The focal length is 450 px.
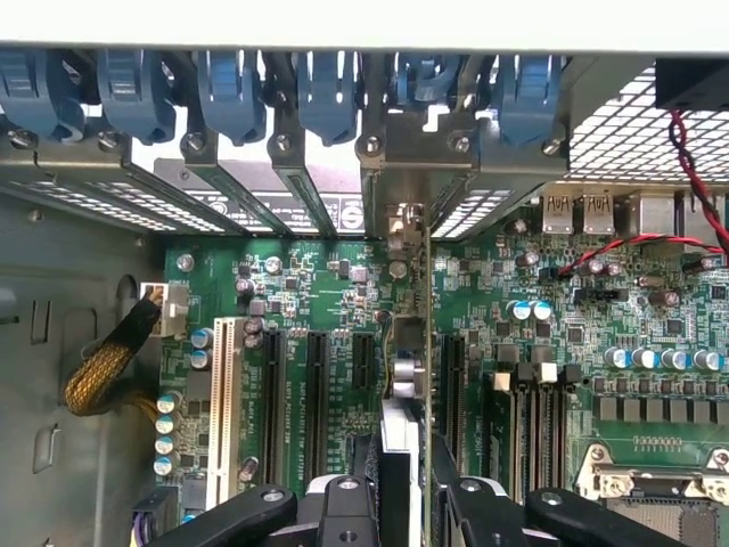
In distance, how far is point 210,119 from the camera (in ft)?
0.301

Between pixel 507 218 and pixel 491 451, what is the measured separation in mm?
106

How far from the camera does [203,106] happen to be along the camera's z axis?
0.295 feet

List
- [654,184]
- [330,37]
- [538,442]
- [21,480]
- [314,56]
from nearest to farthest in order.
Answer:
[330,37] < [314,56] < [21,480] < [654,184] < [538,442]

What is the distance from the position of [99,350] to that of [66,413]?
3.5cm

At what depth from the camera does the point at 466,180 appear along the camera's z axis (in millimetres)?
109

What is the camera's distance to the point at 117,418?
0.189 meters

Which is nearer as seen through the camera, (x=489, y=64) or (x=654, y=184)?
(x=489, y=64)

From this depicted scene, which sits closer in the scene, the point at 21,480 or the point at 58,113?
the point at 58,113

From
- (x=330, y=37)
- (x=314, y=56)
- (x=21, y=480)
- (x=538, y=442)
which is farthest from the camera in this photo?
(x=538, y=442)

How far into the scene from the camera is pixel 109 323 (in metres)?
0.184

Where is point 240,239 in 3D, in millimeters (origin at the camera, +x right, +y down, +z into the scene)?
(-58, -19, 213)

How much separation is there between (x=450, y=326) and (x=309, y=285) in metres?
0.069

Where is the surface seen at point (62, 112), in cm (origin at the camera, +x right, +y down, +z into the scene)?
(-6.4, -3.5, 9.3)

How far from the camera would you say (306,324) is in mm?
211

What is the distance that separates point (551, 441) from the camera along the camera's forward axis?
7.94 inches

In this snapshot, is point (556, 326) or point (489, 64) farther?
point (556, 326)

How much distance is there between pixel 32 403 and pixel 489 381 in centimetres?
17.2

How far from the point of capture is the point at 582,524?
0.089 m

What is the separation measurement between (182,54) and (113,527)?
0.628 feet

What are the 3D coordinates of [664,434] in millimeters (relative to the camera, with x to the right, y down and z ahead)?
(138, 72, 204)

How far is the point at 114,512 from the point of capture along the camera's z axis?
18.7 cm

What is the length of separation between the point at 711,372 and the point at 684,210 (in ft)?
0.266
